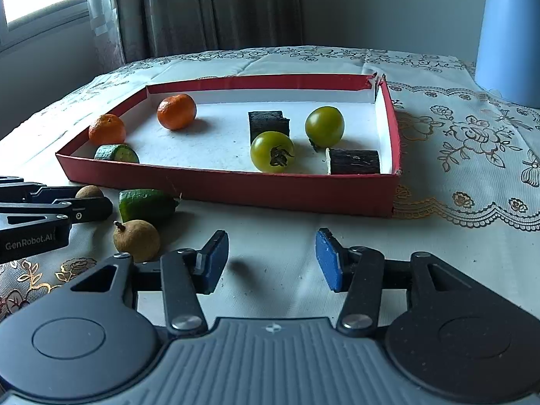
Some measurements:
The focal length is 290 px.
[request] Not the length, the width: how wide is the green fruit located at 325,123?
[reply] 3 centimetres.
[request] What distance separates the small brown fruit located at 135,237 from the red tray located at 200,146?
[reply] 14 centimetres.
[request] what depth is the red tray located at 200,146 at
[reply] 28 centimetres.
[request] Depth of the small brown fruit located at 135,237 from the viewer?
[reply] 16 centimetres.
